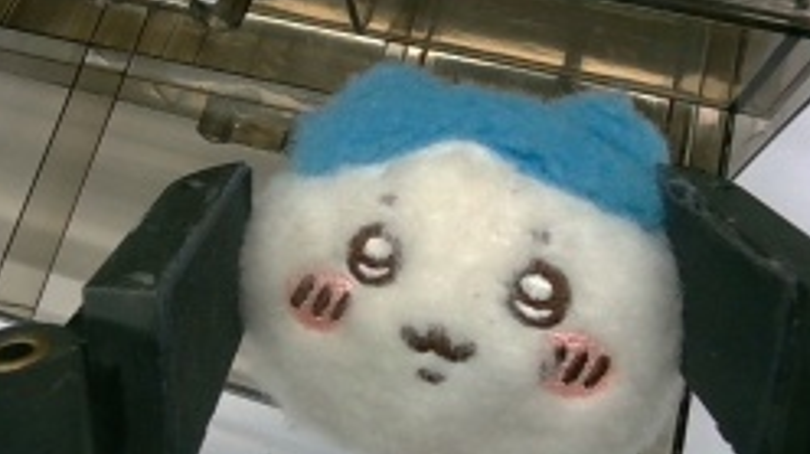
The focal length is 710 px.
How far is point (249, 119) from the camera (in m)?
0.189
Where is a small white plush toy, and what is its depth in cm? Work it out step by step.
Pixel: (465, 302)
Opposite edges: (243, 248), (680, 306)
Apparent size = sqrt((680 - 243)^2 + (306 - 248)^2) = 441 px
Physical size: about 5.3 cm
Depth = focal length * physical size / apparent size = 710 * 5.3 / 441 = 8.5 cm
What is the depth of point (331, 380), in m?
0.082
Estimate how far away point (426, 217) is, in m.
0.078
